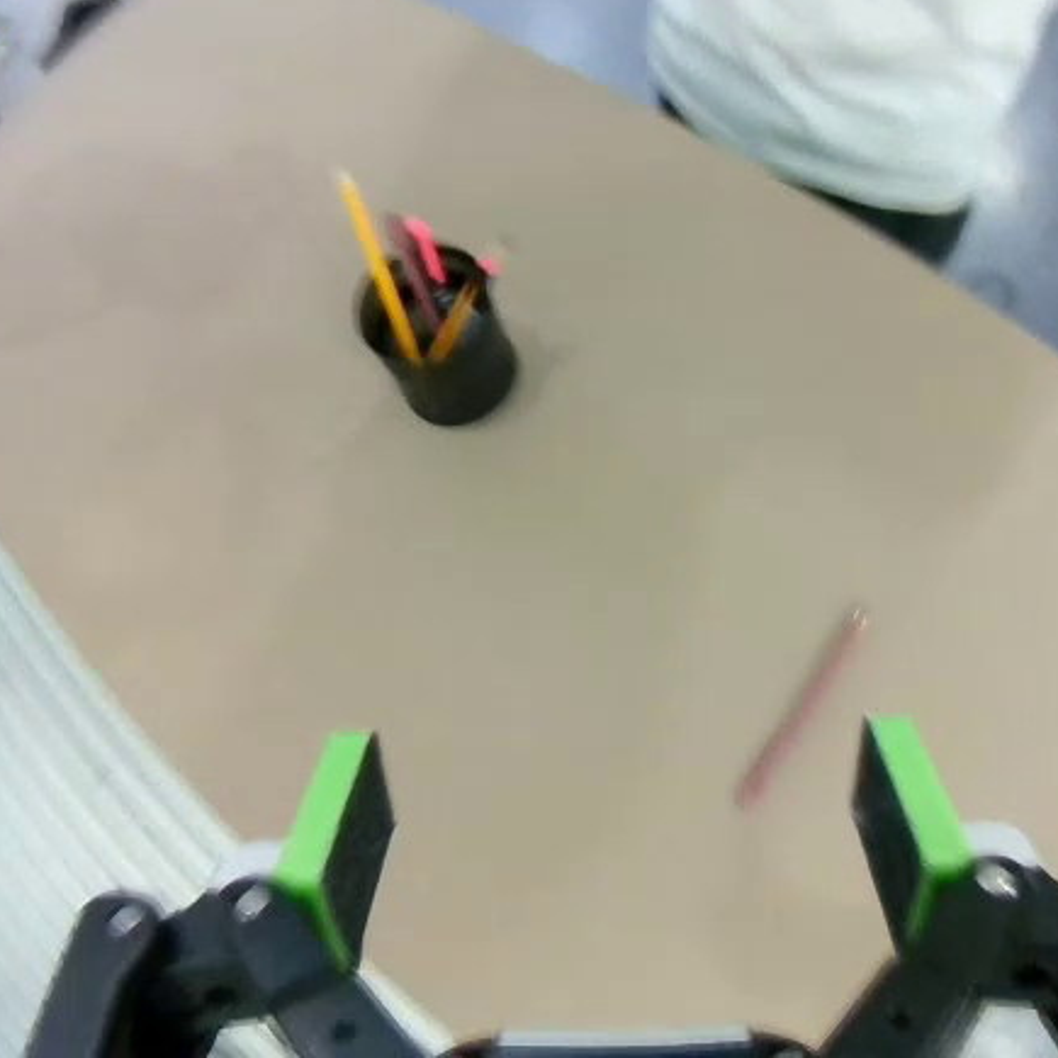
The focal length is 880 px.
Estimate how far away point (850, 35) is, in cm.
58.3
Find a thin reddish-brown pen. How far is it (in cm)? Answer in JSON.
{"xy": [837, 650], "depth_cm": 51.4}
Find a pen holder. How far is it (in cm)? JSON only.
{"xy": [453, 390], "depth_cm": 53.7}
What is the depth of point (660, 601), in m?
0.536
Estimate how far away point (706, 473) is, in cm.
55.9
